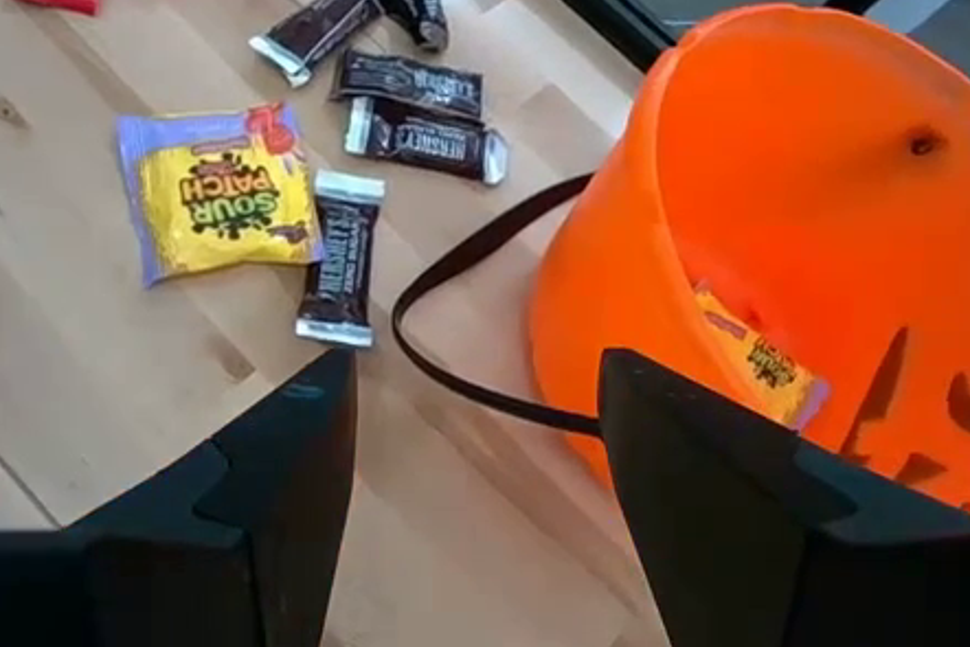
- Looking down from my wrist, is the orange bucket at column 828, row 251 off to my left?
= no
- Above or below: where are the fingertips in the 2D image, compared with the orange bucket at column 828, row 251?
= below
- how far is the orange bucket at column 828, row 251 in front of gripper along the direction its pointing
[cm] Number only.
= 20.0
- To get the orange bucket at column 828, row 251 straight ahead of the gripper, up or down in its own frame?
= down
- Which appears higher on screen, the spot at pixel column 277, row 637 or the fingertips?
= the fingertips
